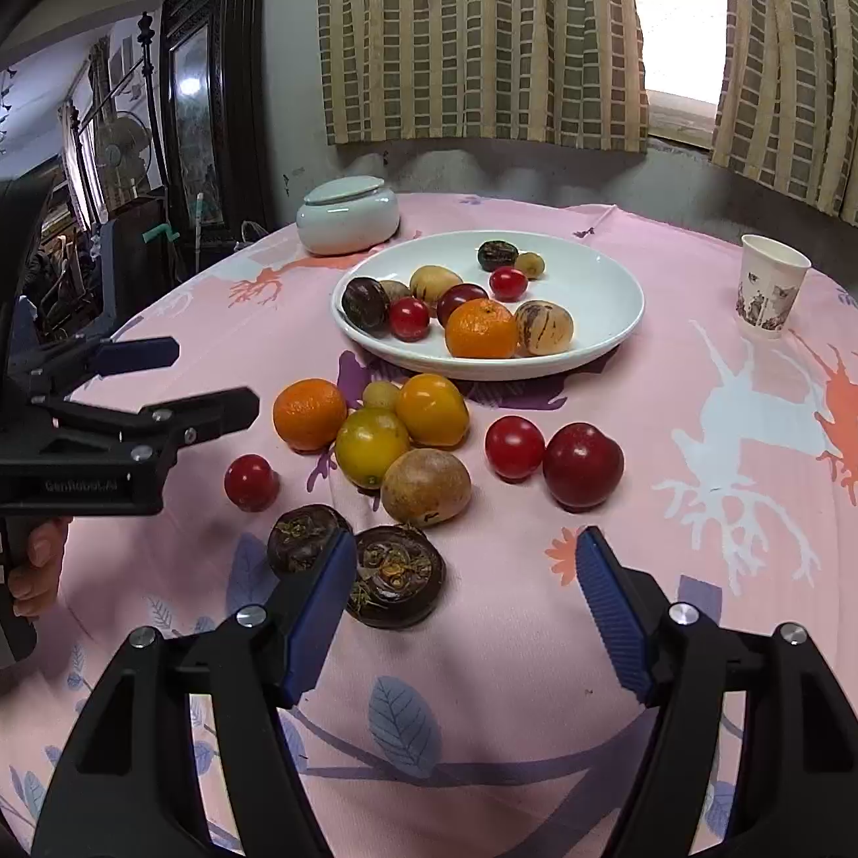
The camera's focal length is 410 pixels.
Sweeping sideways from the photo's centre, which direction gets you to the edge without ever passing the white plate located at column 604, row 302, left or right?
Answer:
left
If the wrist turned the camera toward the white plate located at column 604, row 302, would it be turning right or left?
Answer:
right
